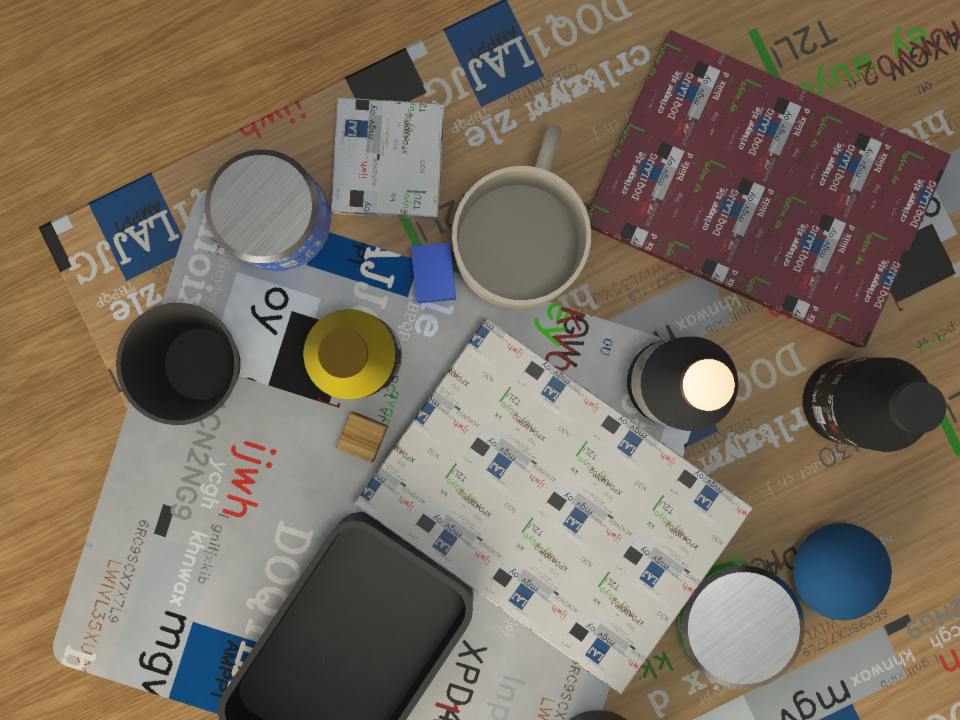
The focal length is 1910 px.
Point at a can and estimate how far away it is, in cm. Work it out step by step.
Pixel: (267, 210)
Endpoints: (243, 260), (293, 160)
Apparent span = sqrt((293 - 243)^2 + (260 - 160)^2) = 112 px
Actual span: about 7.3 cm
Depth = focal length * actual span / apparent span = 1910 * 7.3 / 112 = 124.5 cm
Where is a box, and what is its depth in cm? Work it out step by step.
Pixel: (553, 505)
Endpoints: (420, 411), (687, 600)
Apparent span = sqrt((687 - 420)^2 + (600 - 411)^2) = 327 px
Actual span: about 22.1 cm
Depth = focal length * actual span / apparent span = 1910 * 22.1 / 327 = 129.1 cm
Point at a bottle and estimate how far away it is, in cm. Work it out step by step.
Pixel: (872, 403)
Endpoints: (874, 357), (874, 449)
Apparent span = 449 - 357 = 92 px
Actual span: about 5.8 cm
Depth = focal length * actual span / apparent span = 1910 * 5.8 / 92 = 120.4 cm
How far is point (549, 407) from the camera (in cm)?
128.7
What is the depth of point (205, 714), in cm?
199.7
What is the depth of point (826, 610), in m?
1.293
